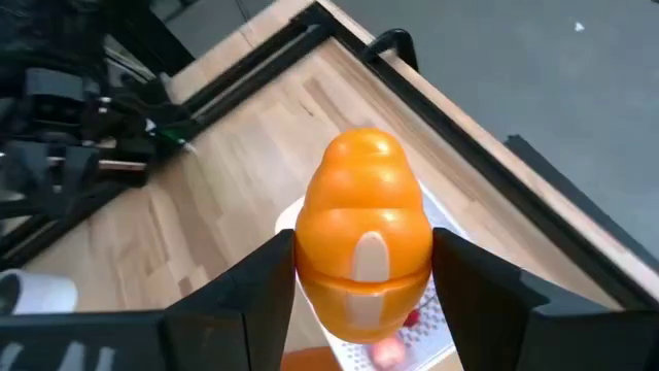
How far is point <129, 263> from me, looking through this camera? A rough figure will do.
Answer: 50 cm
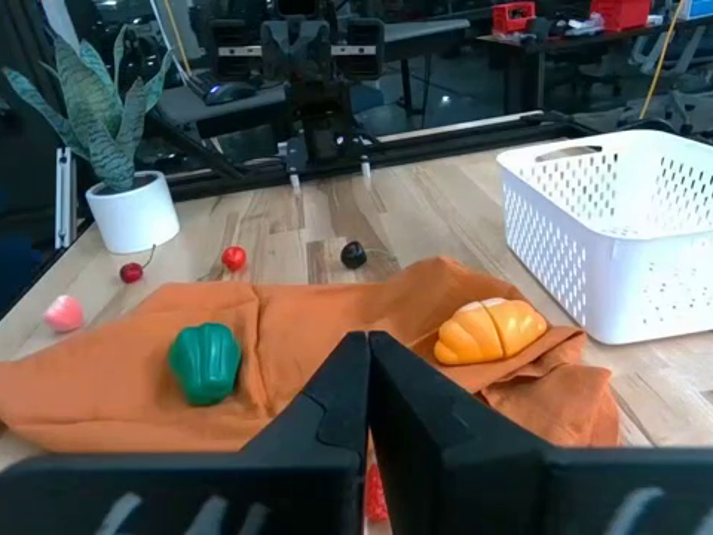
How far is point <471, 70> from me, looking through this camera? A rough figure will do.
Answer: 370 cm
